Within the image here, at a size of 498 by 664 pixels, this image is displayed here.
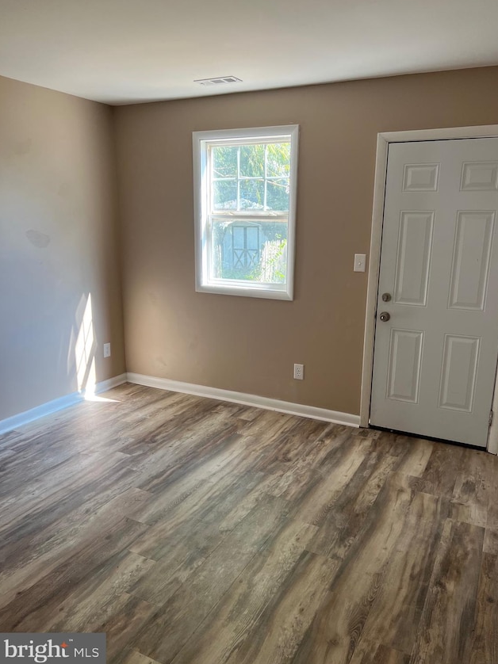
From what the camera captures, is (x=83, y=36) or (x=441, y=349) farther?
(x=441, y=349)

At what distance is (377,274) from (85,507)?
240 cm

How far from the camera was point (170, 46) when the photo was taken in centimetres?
258

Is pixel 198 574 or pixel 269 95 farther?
pixel 269 95

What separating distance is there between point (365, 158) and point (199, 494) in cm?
245

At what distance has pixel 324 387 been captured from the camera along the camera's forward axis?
12.4 ft

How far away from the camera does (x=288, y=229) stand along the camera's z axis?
370 cm

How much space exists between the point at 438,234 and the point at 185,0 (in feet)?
6.81

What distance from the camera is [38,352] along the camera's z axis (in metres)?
3.76

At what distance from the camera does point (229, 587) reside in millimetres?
2097

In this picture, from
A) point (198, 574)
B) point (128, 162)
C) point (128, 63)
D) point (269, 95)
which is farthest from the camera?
point (128, 162)

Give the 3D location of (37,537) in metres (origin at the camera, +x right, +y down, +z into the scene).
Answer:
(-1.05, 1.02, 2.41)

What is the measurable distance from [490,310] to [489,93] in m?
1.32

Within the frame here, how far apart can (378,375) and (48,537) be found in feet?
7.80

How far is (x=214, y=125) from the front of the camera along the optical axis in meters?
3.82

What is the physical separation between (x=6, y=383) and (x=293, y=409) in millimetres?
2186

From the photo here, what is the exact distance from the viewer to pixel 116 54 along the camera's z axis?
272cm

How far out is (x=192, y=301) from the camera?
167 inches

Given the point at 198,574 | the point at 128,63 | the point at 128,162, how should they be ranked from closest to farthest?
the point at 198,574
the point at 128,63
the point at 128,162

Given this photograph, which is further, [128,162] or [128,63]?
[128,162]

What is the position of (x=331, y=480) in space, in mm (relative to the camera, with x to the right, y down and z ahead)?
(502, 908, 2966)

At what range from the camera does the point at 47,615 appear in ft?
6.33

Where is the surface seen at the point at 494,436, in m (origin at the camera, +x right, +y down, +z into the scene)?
(1.65, 0.71, 3.26)
